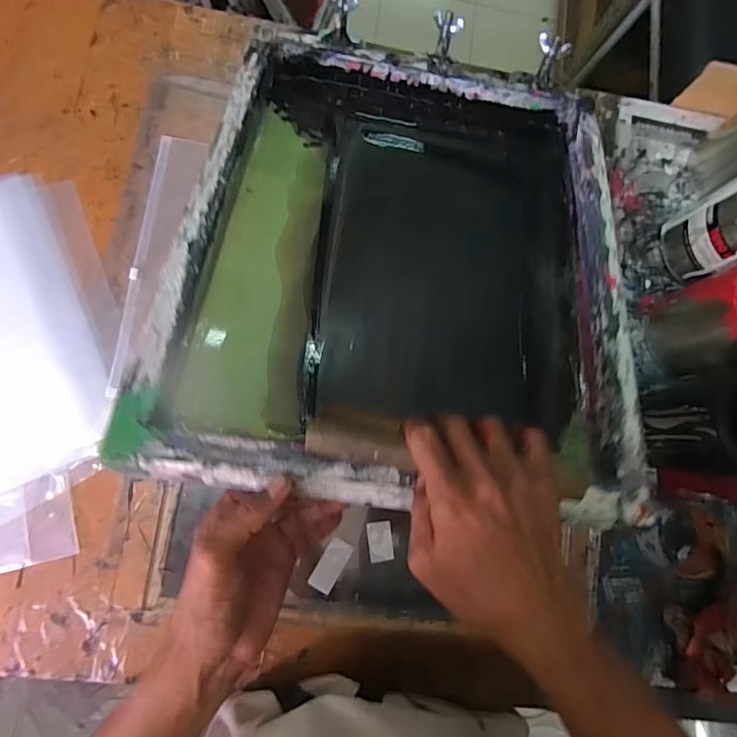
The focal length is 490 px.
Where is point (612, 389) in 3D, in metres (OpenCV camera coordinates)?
(0.204, 0.018, 0.393)

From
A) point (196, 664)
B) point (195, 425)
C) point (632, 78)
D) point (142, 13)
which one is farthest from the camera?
point (632, 78)

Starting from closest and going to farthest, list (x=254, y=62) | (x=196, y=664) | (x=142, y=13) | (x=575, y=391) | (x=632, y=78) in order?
(x=196, y=664) < (x=575, y=391) < (x=254, y=62) < (x=142, y=13) < (x=632, y=78)

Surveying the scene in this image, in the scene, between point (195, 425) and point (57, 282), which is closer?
point (195, 425)

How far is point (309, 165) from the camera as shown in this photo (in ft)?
1.692

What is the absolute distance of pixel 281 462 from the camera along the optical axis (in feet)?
1.124

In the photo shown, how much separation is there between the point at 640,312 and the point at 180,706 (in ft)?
1.950

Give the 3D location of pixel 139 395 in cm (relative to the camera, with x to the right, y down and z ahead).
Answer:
(-16.0, 2.0, 35.4)

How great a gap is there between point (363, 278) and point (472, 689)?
0.434m

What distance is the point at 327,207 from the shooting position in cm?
49.4

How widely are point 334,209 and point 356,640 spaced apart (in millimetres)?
449

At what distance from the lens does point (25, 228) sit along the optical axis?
542 mm

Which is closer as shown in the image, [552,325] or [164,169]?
[552,325]

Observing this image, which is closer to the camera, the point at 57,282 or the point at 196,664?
the point at 196,664

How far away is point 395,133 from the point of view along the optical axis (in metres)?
0.556

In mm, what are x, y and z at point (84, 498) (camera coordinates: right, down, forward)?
(-290, 134, 515)

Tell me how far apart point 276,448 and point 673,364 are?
0.475 meters

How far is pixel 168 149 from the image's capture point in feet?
1.877

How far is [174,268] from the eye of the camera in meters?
0.399

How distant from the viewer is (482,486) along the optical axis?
0.283m

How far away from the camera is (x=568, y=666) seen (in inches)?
10.39

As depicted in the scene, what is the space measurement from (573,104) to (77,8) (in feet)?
1.877

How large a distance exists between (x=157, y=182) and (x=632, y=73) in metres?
1.092
